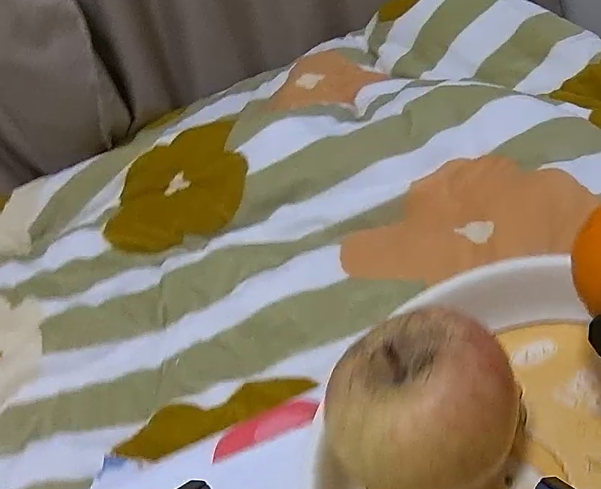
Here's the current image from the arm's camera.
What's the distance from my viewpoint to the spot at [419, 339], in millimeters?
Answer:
180 millimeters.
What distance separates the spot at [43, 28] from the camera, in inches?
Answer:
34.2 inches.
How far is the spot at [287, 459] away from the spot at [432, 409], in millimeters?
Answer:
105 millimeters.
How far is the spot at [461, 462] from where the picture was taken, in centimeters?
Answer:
15.9 centimeters.
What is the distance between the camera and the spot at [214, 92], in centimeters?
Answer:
119.1 centimeters.
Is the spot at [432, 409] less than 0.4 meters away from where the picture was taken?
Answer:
Yes.
